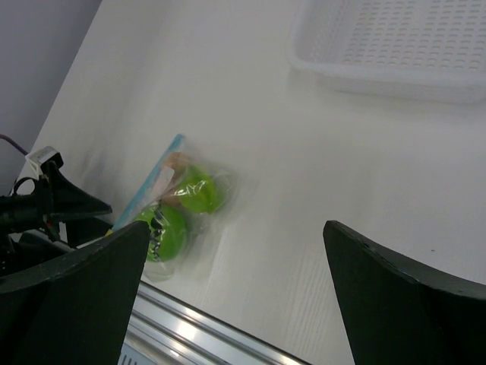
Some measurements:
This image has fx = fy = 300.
Looking at the image, how far left or right of the fingertips is the basket seen at (405, 49) in centimeters? Use a full sentence.
To be in line with the basket seen at (405, 49), the fingertips should slide 23.3 cm to the right.
what's the forward distance to the basket seen at (405, 49) from the fingertips along the gripper's pointing direction
(Unit: centimeters) Use a full sentence.
Only counting the approach direction, the basket seen at (405, 49) is forward of the fingertip plane by 32.9 cm.
how far is the green ball seen at (165, 222) away from the gripper tips
(Unit: centimeters) Use a full sentence.
The gap between the jaw tips and the green ball seen at (165, 222) is about 29.3 cm.
